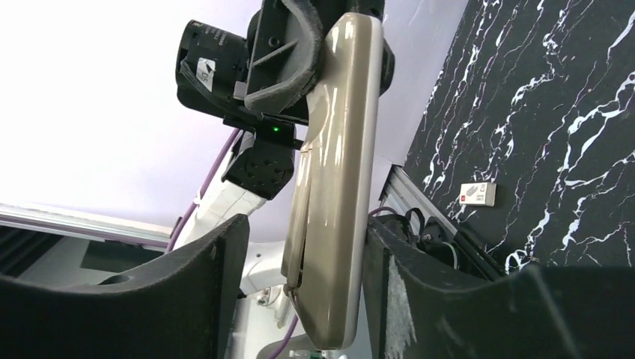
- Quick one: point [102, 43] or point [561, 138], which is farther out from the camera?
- point [102, 43]
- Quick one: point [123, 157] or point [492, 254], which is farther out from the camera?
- point [123, 157]
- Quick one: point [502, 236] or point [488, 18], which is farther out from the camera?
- point [488, 18]
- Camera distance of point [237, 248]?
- about 130 millimetres
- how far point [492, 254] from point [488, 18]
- about 395 millimetres
